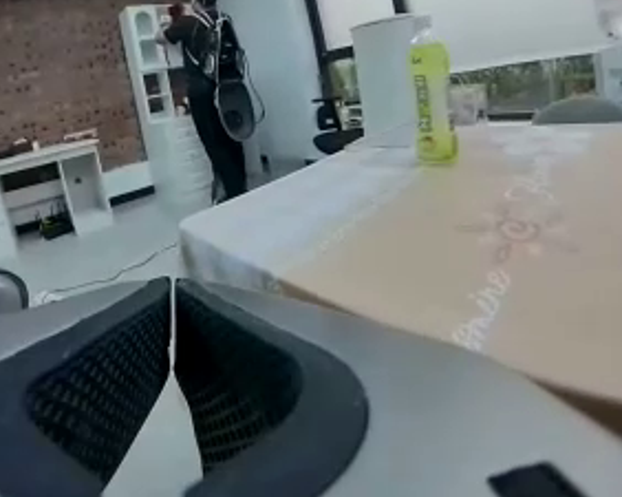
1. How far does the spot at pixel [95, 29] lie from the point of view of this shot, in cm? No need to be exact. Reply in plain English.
The spot at pixel [95, 29] sits 212 cm from the camera.
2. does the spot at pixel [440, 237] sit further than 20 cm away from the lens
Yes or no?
yes
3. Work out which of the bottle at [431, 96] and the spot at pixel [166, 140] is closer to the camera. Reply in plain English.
Comparing how far the bottle at [431, 96] and the spot at pixel [166, 140] are from the camera, the nearer is the bottle at [431, 96].
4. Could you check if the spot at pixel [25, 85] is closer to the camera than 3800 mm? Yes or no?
yes
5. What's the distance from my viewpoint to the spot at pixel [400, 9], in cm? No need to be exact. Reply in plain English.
The depth of the spot at pixel [400, 9] is 229 cm.
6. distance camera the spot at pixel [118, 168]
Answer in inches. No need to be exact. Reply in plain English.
The distance from the camera to the spot at pixel [118, 168] is 107 in.
